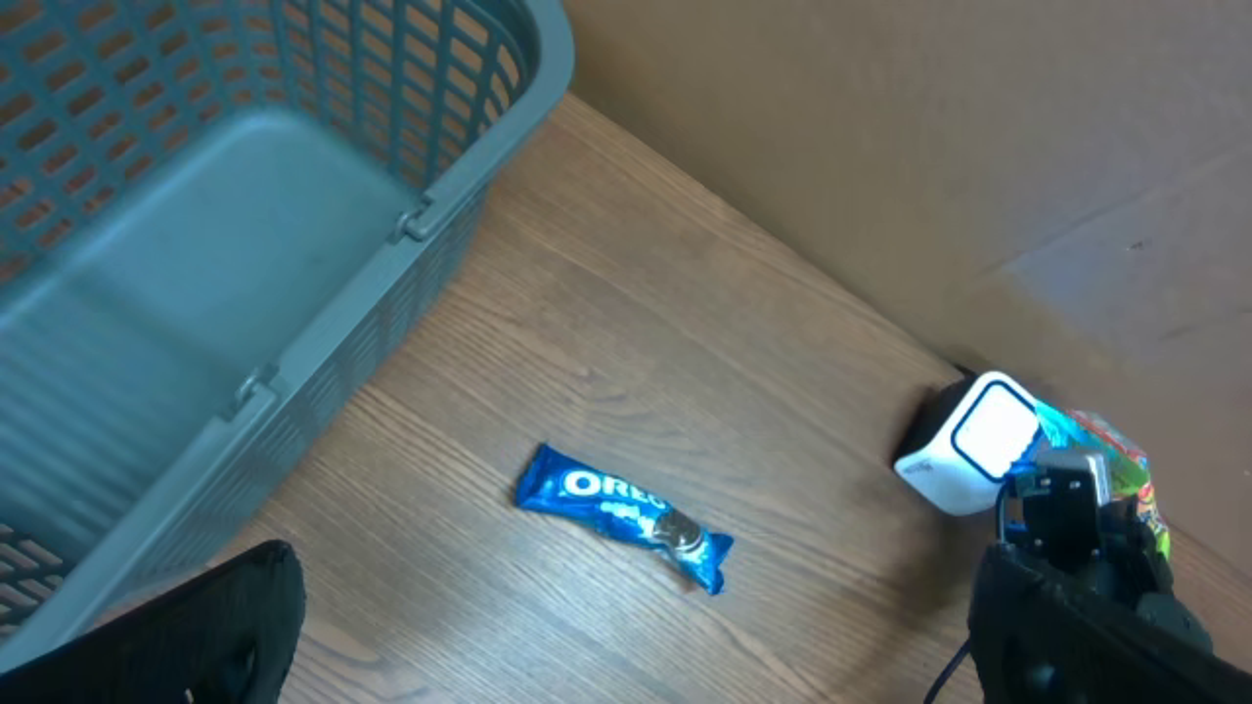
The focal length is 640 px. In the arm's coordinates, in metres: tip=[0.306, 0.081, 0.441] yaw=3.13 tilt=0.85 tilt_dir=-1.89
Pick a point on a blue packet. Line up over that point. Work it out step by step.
Blue packet: pixel (568, 489)
Going straight down, the gripper lands at: (444, 580)
Gap right in the picture ≈ 0.088 m
Gap up in the picture ≈ 0.071 m
Picture right, in the arm's axes = (cos(yaw), sin(yaw)) = (cos(3.13), sin(3.13)) = (-1.000, 0.012)
Picture up, in the arm's axes = (-sin(yaw), cos(yaw)) = (-0.012, -1.000)
Move = gap right * picture right + gap up * picture up = 0.088 * (-1.000, 0.012) + 0.071 * (-0.012, -1.000) = (-0.089, -0.070) m
Goal = tip + move = (0.306, 0.081) + (-0.089, -0.070) = (0.217, 0.011) m
Distance to move = sqrt((-0.089)^2 + (-0.070)^2) = 0.113 m
Lined up to begin with (within 0.02 m)? 0.113 >= 0.02, so no
